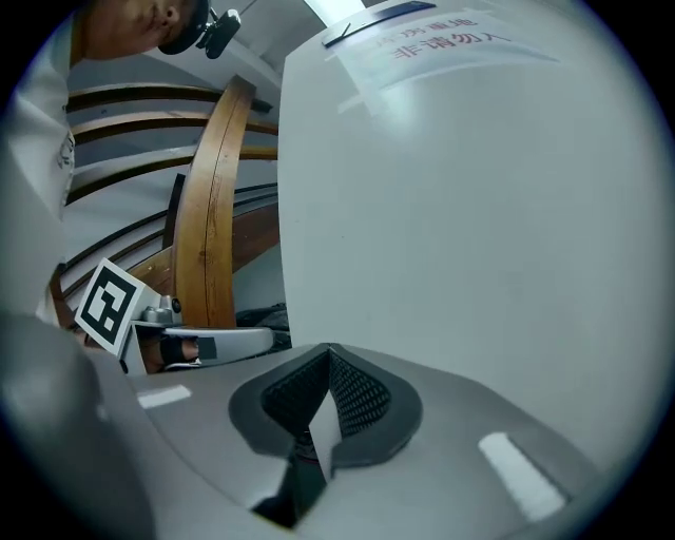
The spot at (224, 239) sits 39.6 cm from the camera.
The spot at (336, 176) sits 15.0 cm from the camera.
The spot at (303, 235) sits 16.9 cm from the camera.
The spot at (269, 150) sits 68.1 cm from the camera.
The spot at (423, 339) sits 10.4 cm from the camera.
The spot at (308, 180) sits 17.0 cm from the camera.
